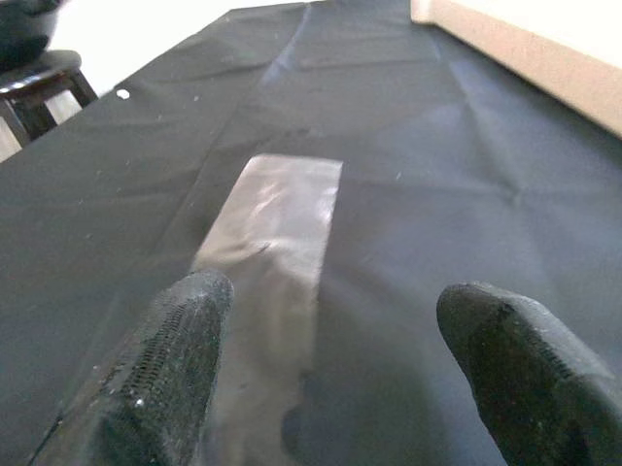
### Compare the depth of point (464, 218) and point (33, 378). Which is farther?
point (464, 218)

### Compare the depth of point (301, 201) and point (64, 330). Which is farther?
point (301, 201)

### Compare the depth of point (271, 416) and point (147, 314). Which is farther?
point (271, 416)

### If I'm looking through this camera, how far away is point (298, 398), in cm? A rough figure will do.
11

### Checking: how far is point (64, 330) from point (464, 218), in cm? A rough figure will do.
17

